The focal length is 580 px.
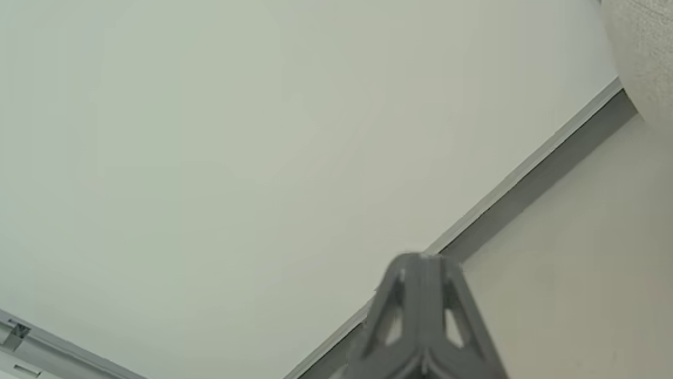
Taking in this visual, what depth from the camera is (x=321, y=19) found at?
732 millimetres

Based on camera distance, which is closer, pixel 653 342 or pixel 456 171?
pixel 653 342

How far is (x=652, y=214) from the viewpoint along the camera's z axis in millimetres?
668

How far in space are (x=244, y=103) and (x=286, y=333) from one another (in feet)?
1.35

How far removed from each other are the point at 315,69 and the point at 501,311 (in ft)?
1.38

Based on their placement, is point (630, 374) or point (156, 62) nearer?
point (630, 374)

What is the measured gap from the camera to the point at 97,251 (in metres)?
0.90

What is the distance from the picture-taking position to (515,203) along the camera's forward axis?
3.022ft

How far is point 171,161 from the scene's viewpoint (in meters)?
0.83

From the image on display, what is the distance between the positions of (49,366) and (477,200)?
2.325 ft

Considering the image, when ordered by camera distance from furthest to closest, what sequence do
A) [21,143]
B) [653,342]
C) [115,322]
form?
[115,322]
[21,143]
[653,342]

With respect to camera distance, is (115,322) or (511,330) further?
(115,322)

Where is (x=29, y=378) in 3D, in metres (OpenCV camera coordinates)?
(-0.441, 0.275, 0.865)

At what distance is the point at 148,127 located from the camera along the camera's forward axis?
80.4 centimetres

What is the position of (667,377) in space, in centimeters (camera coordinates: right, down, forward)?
(33.2, 18.8, 53.3)

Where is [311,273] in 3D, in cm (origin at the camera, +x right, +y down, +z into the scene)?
(-3.8, 13.6, 92.3)

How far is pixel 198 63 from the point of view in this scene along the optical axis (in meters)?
0.76

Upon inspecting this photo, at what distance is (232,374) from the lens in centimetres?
103.2

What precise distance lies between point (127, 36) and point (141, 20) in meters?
0.03

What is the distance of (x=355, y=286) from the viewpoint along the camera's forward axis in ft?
3.07

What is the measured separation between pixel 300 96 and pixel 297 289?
325 millimetres

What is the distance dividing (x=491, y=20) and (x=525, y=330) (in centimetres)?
40.5

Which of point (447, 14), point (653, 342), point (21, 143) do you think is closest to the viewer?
point (653, 342)
